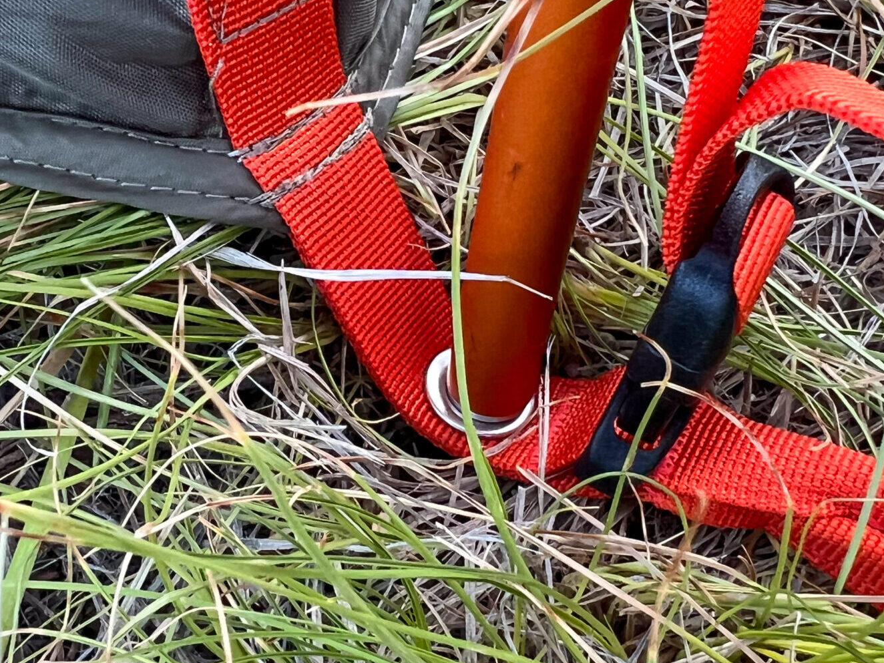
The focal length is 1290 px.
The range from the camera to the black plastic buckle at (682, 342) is 168 mm.
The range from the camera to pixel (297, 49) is 189 mm.
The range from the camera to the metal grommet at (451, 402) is 198 mm.
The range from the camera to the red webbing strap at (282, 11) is 183 mm.
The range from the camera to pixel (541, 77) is 159 mm.
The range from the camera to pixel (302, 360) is 211 mm.
